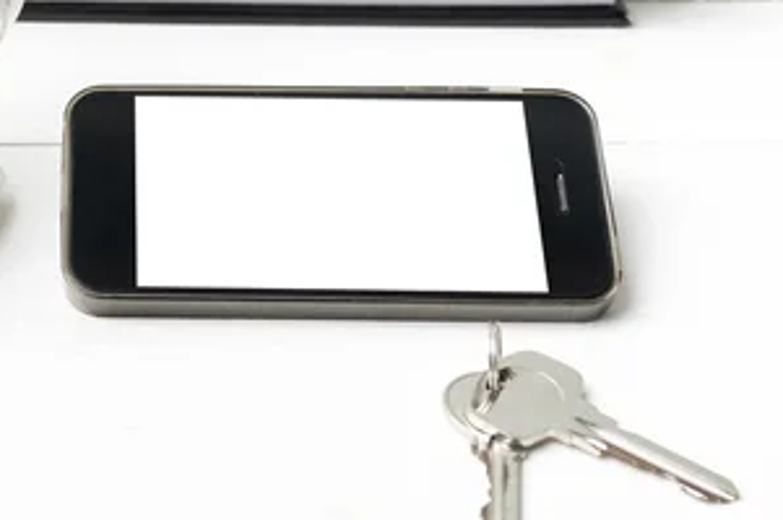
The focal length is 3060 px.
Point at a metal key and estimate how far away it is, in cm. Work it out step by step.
Location: (570, 422)
Opposite edges: (456, 380), (737, 490)
Span in pixels = sqrt((737 - 456)**2 + (490 - 380)**2) = 302 px
True span ~ 6.7 cm
Depth = focal length * true span / span in pixels = 3060 * 6.7 / 302 = 67.9 cm
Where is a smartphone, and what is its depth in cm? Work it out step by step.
Location: (334, 206)
Opposite edges: (63, 196), (610, 211)
Span in pixels = sqrt((610 - 63)**2 + (211 - 196)**2) = 547 px
True span ~ 12.6 cm
Depth = focal length * true span / span in pixels = 3060 * 12.6 / 547 = 70.5 cm
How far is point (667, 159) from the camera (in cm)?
76.3
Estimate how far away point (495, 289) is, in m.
0.69
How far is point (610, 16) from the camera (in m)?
0.81
